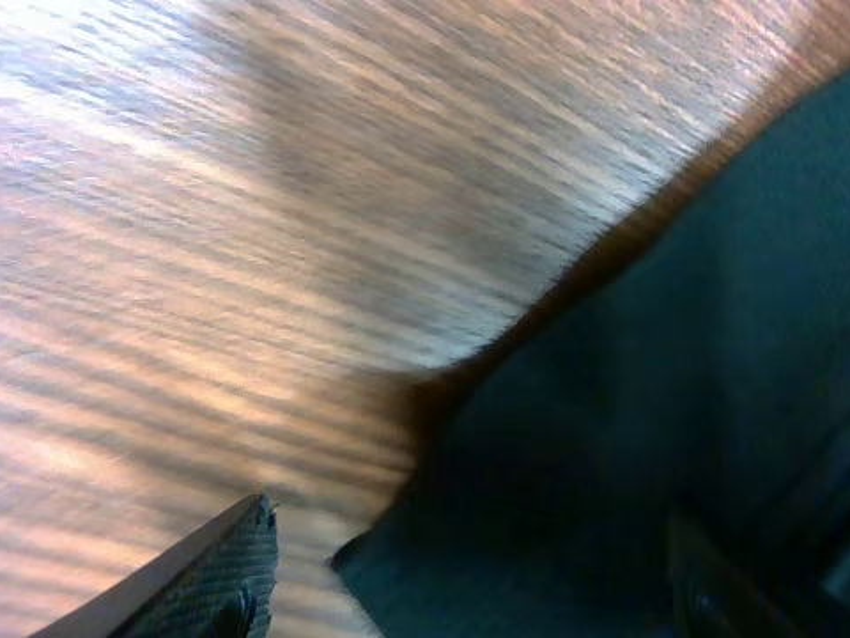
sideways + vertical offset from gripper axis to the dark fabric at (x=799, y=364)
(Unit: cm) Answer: right 6.0 cm and up 1.9 cm
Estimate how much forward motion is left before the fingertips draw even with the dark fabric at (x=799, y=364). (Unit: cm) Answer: 2.0 cm
